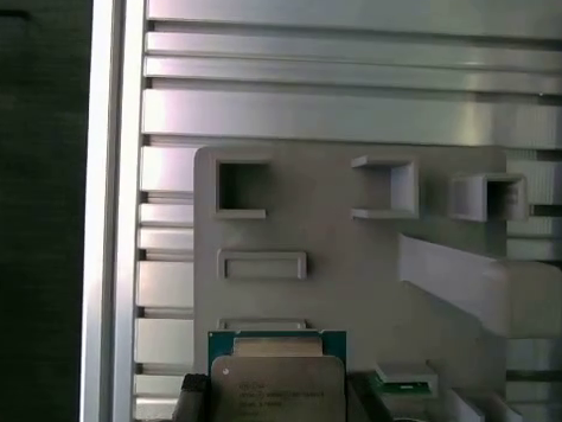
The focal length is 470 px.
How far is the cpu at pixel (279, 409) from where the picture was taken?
~0.144 m
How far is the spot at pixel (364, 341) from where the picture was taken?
~0.330 m
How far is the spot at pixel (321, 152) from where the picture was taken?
~0.323 m
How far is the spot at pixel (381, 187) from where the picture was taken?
~0.326 m
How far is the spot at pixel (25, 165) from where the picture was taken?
~1.121 m
